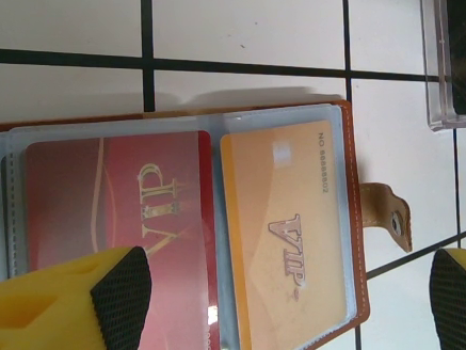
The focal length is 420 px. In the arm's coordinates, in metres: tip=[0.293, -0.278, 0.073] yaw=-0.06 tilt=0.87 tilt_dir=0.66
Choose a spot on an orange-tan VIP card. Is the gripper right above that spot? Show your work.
Orange-tan VIP card: at (286, 218)
Where the gripper would land: (180, 230)
Offset right in the picture: about 0.044 m
Offset up in the picture: about -0.001 m
Picture right, in the arm's axes = (cos(yaw), sin(yaw)) = (cos(-0.06), sin(-0.06)) = (0.998, -0.060)
Picture up, in the arm's axes = (-sin(yaw), cos(yaw)) = (0.060, 0.998)
Move = offset right * picture right + offset up * picture up = 0.044 * (0.998, -0.060) + (-0.001) * (0.060, 0.998) = (0.044, -0.004) m
Target = tip + move = (0.293, -0.278) + (0.044, -0.004) = (0.337, -0.282) m
Distance to move = sqrt(0.044^2 + (-0.004)^2) = 0.044 m
Lined up (within 0.02 m)? 0.044 >= 0.02, so no
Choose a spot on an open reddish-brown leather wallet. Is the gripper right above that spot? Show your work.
Open reddish-brown leather wallet: at (352, 175)
Where the gripper would land: (180, 230)
Offset right in the picture: about 0.087 m
Offset up in the picture: about 0.012 m
Picture right, in the arm's axes = (cos(yaw), sin(yaw)) = (cos(-0.06), sin(-0.06)) = (0.998, -0.060)
Picture up, in the arm's axes = (-sin(yaw), cos(yaw)) = (0.060, 0.998)
Move = offset right * picture right + offset up * picture up = 0.087 * (0.998, -0.060) + 0.012 * (0.060, 0.998) = (0.088, 0.007) m
Target = tip + move = (0.293, -0.278) + (0.088, 0.007) = (0.381, -0.271) m
Distance to move = sqrt(0.088^2 + 0.007^2) = 0.088 m
Lined up (within 0.02 m)? 0.088 >= 0.02, so no
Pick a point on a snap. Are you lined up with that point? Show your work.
Snap: at (387, 212)
Where the gripper would land: (180, 230)
Offset right in the picture: about 0.099 m
Offset up in the picture: about -0.005 m (as if seen from straight overhead; perspective puts the point's pixel above the landing spot)
Picture right, in the arm's axes = (cos(yaw), sin(yaw)) = (cos(-0.06), sin(-0.06)) = (0.998, -0.060)
Picture up, in the arm's axes = (-sin(yaw), cos(yaw)) = (0.060, 0.998)
Move = offset right * picture right + offset up * picture up = 0.099 * (0.998, -0.060) + (-0.005) * (0.060, 0.998) = (0.099, -0.011) m
Target = tip + move = (0.293, -0.278) + (0.099, -0.011) = (0.392, -0.289) m
Distance to move = sqrt(0.099^2 + (-0.011)^2) = 0.100 m
Lined up (within 0.02 m)? 0.100 >= 0.02, so no
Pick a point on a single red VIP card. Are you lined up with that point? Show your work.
Single red VIP card: at (121, 186)
Where the gripper would land: (180, 230)
Offset right in the picture: about -0.019 m
Offset up in the picture: about 0.015 m
Picture right, in the arm's axes = (cos(yaw), sin(yaw)) = (cos(-0.06), sin(-0.06)) = (0.998, -0.060)
Picture up, in the arm's axes = (-sin(yaw), cos(yaw)) = (0.060, 0.998)
Move = offset right * picture right + offset up * picture up = -0.019 * (0.998, -0.060) + 0.015 * (0.060, 0.998) = (-0.018, 0.016) m
Target = tip + move = (0.293, -0.278) + (-0.018, 0.016) = (0.275, -0.262) m
Distance to move = sqrt((-0.018)^2 + 0.016^2) = 0.024 m
Lined up (within 0.02 m)? 0.024 >= 0.02, so no
